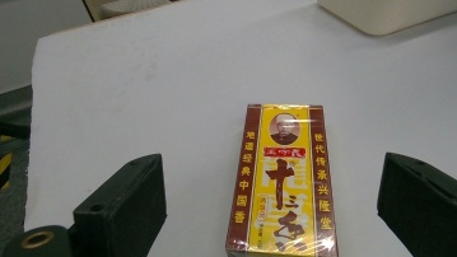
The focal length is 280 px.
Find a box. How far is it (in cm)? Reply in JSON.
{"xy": [281, 238], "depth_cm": 14.8}
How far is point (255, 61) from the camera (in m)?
0.305
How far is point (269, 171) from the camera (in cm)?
17.7
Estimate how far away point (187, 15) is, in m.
0.395
